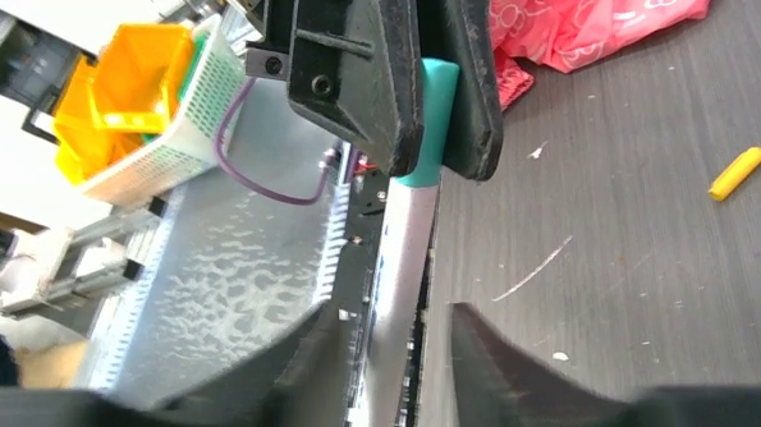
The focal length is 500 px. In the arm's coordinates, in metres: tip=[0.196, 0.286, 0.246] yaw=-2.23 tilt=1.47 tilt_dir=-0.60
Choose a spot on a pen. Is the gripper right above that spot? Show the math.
Pen: pixel (413, 193)
Spot straight below the gripper: (395, 311)
Offset right in the image ≈ 0.024 m
Offset up in the image ≈ 0.013 m
Image right, in the arm's axes = (cos(yaw), sin(yaw)) = (cos(-2.23), sin(-2.23)) = (-0.612, -0.790)
Image up, in the arm's axes = (-sin(yaw), cos(yaw)) = (0.790, -0.612)
Move = offset right × image right + offset up × image up = 0.024 × (-0.612, -0.790) + 0.013 × (0.790, -0.612) = (-0.004, -0.027) m
Goal = tip + move = (0.196, 0.286) + (-0.004, -0.027) = (0.192, 0.259) m
Length of the move = √((-0.004)² + (-0.027)²) = 0.027 m
Lined up (within 0.02 m)? 0.027 ≥ 0.02, so no
